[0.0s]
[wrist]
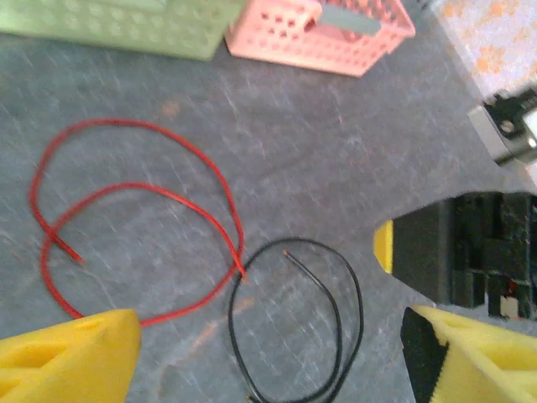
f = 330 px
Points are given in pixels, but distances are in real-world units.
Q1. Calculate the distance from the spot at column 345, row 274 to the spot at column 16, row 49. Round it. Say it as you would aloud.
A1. thirty-one centimetres

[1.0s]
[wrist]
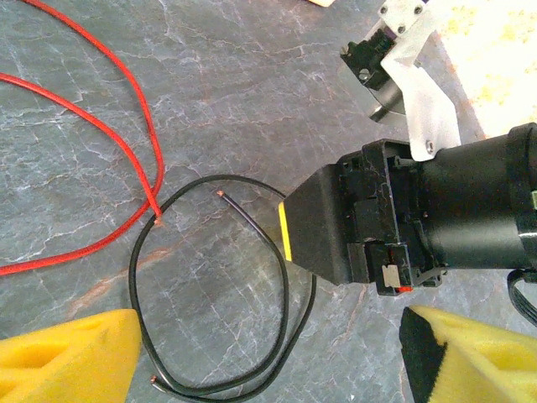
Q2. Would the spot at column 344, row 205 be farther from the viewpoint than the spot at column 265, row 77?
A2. nope

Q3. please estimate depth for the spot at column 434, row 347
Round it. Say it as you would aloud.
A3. seven centimetres

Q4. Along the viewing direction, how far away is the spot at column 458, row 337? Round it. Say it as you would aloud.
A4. seven centimetres

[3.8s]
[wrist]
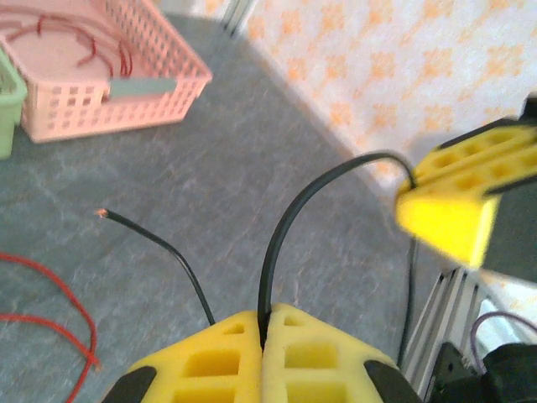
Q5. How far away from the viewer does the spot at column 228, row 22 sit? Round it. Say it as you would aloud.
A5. seventy-six centimetres

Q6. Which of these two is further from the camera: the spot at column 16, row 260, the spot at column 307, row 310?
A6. the spot at column 307, row 310

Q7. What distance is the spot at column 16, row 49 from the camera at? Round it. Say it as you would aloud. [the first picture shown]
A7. twenty-four centimetres

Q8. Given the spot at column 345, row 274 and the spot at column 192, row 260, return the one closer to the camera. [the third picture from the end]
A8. the spot at column 192, row 260

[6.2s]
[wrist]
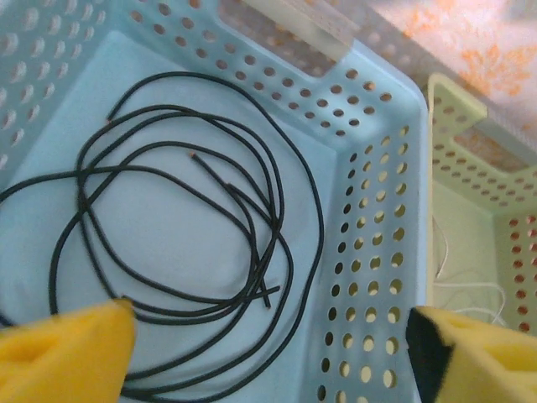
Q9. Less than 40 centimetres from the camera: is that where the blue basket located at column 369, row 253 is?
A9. yep

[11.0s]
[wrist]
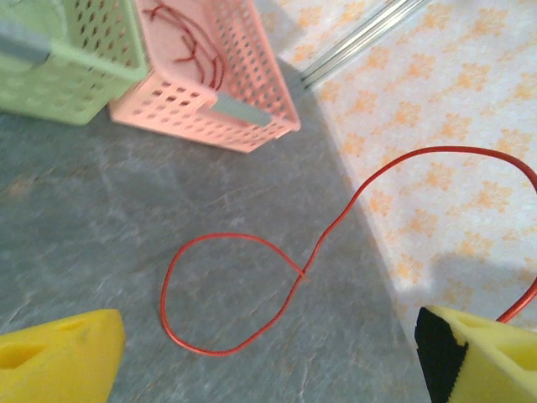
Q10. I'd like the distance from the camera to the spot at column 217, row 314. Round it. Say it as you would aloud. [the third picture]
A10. thirty-two centimetres

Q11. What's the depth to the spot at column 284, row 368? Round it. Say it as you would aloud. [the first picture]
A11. twenty-three centimetres

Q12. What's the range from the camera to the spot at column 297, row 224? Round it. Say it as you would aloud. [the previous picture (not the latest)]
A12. twenty-four centimetres

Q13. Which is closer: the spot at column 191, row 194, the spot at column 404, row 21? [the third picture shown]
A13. the spot at column 191, row 194

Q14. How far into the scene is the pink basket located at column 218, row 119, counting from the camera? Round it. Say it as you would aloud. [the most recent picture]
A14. thirty-four centimetres

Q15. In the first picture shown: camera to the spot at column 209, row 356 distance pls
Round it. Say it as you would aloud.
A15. twenty-one centimetres

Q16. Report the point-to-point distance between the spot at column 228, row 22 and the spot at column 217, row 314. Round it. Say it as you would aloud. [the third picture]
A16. sixty-nine centimetres

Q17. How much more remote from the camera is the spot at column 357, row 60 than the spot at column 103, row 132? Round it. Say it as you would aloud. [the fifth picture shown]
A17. forty-four centimetres

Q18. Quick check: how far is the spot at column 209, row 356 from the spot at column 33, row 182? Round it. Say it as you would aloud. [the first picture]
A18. sixteen centimetres

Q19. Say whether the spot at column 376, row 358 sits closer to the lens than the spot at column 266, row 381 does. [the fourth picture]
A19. yep

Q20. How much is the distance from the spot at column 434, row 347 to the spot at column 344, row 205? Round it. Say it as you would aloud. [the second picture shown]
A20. nine centimetres

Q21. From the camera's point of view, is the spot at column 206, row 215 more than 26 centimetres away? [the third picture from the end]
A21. yep

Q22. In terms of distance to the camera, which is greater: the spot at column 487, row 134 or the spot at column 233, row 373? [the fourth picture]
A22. the spot at column 487, row 134

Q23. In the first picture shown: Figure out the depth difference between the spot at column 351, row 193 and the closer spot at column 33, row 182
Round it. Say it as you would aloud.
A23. thirteen centimetres

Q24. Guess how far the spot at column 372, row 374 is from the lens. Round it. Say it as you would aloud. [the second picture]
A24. twenty-three centimetres

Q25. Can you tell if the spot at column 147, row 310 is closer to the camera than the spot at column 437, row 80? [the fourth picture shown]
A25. yep

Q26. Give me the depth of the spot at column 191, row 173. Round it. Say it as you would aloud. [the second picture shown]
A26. twenty centimetres

